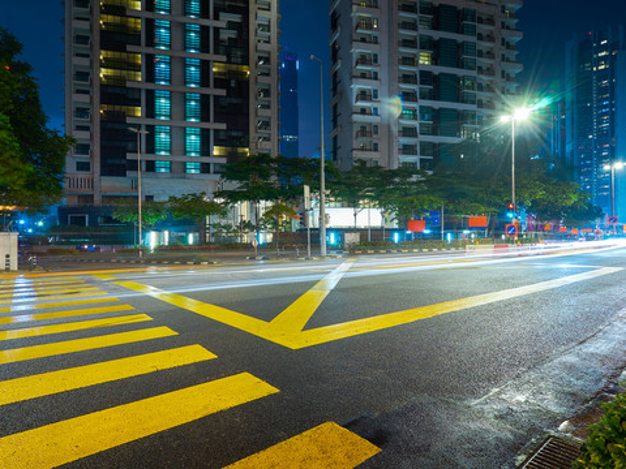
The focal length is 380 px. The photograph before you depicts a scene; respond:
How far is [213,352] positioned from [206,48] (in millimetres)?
59163

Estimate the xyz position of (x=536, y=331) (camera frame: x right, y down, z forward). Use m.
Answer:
(3.41, 1.49, 6.08)

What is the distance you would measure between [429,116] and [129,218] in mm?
53904

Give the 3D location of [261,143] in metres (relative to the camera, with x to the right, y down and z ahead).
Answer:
(-8.68, -15.01, 61.78)

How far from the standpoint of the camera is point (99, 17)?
49.6 m

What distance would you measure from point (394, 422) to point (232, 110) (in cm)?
6126

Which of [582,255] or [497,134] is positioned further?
[497,134]

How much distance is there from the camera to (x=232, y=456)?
8.36ft

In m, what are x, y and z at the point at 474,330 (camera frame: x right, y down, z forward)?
(2.49, 1.49, 6.09)

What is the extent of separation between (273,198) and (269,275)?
23631 millimetres

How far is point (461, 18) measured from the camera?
6944 centimetres

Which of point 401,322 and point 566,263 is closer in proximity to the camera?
point 401,322

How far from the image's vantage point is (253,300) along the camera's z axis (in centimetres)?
852

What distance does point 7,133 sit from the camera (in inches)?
581

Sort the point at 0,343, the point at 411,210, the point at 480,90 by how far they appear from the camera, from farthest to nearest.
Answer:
1. the point at 480,90
2. the point at 411,210
3. the point at 0,343

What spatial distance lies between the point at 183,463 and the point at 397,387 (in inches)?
85.6

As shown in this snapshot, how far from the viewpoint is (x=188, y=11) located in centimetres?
5316

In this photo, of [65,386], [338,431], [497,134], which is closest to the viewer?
[338,431]

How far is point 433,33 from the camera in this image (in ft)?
220

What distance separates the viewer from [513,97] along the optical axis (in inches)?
2955

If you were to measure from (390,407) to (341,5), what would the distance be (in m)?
75.6

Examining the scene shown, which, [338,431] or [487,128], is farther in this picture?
[487,128]

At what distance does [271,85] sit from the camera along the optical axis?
6406cm
